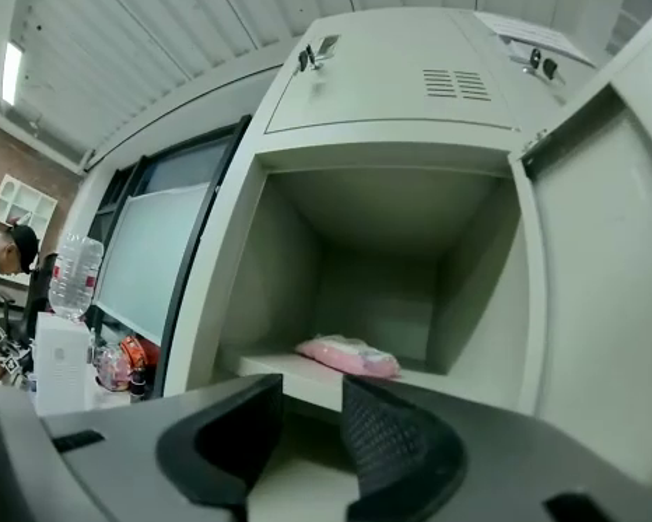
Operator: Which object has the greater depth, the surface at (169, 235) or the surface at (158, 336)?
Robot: The surface at (169, 235)
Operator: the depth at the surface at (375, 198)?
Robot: 27.4 centimetres
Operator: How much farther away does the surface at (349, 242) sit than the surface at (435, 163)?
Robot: 32.2 centimetres
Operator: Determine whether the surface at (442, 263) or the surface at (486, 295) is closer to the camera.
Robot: The surface at (486, 295)
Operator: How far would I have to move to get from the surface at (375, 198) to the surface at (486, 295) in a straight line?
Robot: 18.3 centimetres
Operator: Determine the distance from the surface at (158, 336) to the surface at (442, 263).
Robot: 163.5 centimetres
